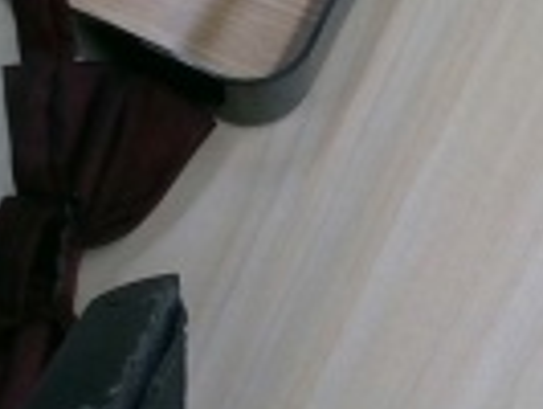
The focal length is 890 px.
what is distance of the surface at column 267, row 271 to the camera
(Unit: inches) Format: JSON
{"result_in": 9.6}
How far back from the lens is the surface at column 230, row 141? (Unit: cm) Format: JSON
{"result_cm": 25.6}
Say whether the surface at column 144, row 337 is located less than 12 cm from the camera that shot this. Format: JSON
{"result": true}
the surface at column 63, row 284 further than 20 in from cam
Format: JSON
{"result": false}
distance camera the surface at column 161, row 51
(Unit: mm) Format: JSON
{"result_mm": 232}
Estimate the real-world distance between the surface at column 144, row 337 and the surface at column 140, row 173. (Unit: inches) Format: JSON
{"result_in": 6.2}
